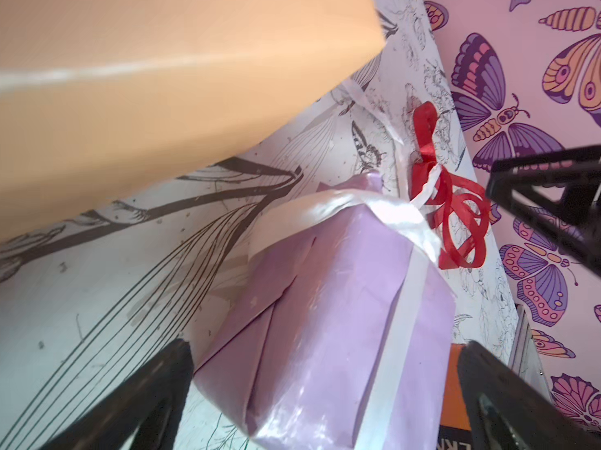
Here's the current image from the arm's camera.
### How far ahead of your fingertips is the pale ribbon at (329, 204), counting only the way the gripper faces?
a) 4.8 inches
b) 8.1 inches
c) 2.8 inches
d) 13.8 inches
c) 2.8 inches

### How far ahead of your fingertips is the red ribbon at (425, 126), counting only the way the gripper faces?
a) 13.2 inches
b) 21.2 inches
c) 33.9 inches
a) 13.2 inches

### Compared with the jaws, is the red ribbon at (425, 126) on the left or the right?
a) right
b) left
a) right

